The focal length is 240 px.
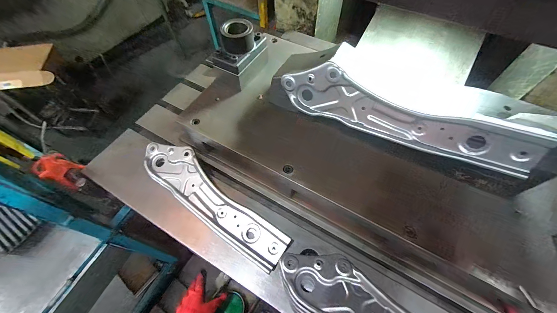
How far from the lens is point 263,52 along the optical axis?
0.625 m

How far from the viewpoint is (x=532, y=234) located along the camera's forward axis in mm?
417

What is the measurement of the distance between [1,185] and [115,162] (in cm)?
21.7

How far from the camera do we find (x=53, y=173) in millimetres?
612

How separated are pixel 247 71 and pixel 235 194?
31.3 cm

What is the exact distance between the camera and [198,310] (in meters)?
0.484

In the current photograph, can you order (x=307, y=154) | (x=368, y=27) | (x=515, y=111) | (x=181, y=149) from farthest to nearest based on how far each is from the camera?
(x=368, y=27) → (x=181, y=149) → (x=307, y=154) → (x=515, y=111)

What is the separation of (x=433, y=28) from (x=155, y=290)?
182.7 centimetres

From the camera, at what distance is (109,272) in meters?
0.874

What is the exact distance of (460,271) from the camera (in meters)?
0.379

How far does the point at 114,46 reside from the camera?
227.1cm

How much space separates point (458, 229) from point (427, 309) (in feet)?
0.491

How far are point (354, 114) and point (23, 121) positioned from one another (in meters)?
2.487

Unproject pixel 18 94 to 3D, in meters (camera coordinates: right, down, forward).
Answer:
(-1.796, -0.431, 1.645)

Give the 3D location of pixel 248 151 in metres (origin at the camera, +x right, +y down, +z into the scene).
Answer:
(-0.072, -0.012, 0.566)

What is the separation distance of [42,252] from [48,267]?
2.20 inches

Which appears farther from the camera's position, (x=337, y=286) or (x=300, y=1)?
(x=300, y=1)

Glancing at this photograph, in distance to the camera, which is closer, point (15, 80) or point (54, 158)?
point (54, 158)

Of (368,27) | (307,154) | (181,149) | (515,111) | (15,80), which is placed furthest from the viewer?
(15,80)

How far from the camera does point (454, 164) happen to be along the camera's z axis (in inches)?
17.78

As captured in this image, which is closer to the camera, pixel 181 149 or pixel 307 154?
pixel 307 154

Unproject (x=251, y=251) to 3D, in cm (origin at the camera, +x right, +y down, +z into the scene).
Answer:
(-5.8, 20.7, 51.8)

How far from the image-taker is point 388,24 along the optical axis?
1062 mm
